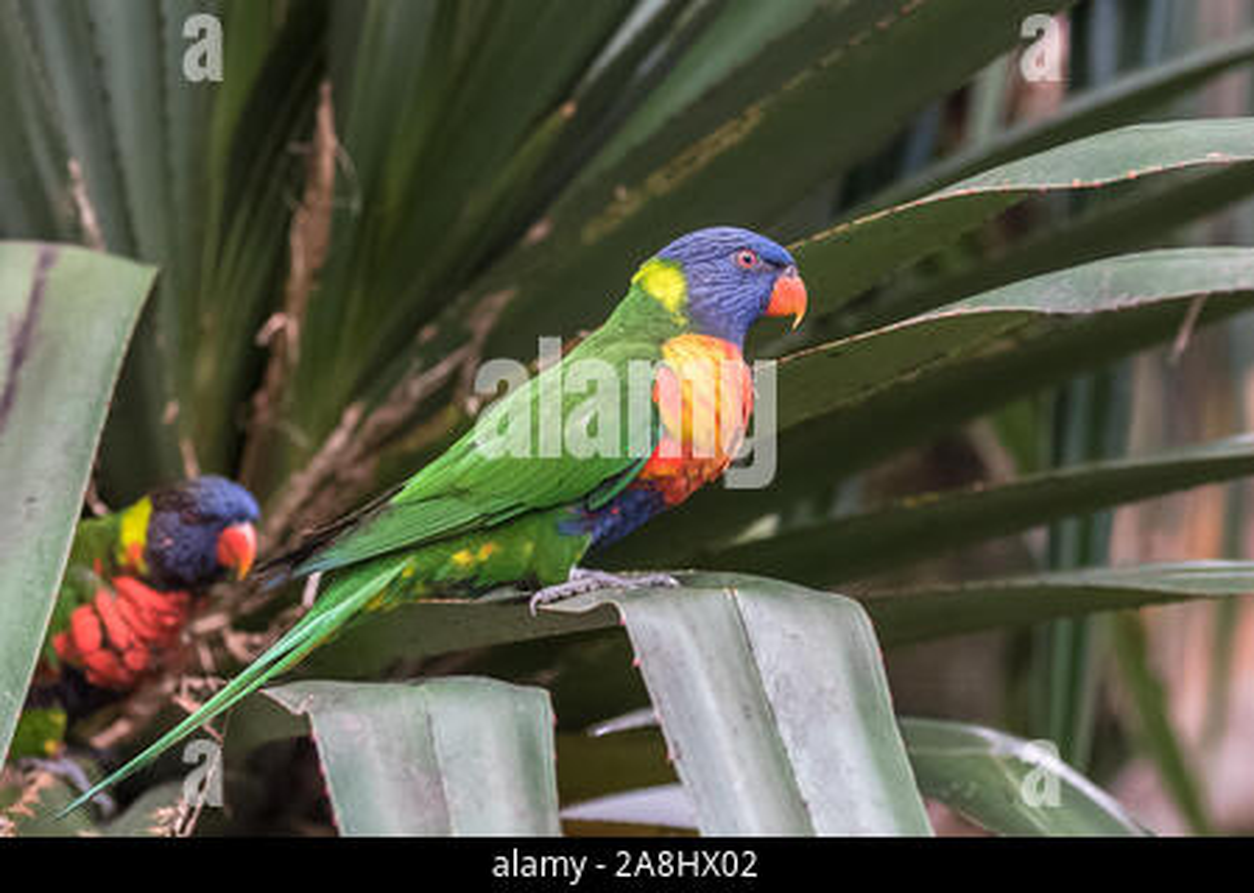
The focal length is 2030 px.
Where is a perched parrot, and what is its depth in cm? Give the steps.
Location: (562, 484)
Edges: (71, 807), (797, 277)
Span in pixels = sqrt((797 - 71)**2 + (807 - 277)**2) = 899 px
Real span ~ 26.5 cm
Depth = focal length * real span / span in pixels = 2030 * 26.5 / 899 = 59.8 cm
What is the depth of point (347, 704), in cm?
51.5
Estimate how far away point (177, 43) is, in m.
0.751
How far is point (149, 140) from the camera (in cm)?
77.0
